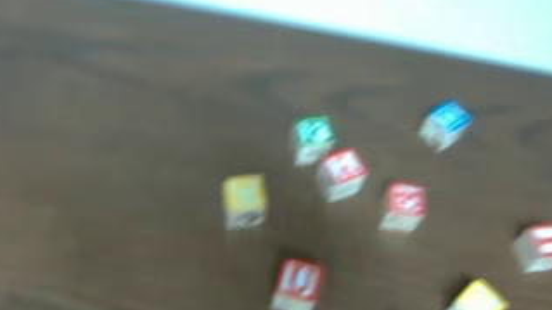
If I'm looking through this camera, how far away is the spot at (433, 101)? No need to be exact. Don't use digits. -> Sixty centimetres.
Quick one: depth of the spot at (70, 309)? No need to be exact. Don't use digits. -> Forty-three centimetres.
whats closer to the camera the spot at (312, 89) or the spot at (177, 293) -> The spot at (177, 293).
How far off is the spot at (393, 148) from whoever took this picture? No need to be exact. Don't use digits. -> Fifty-five centimetres.
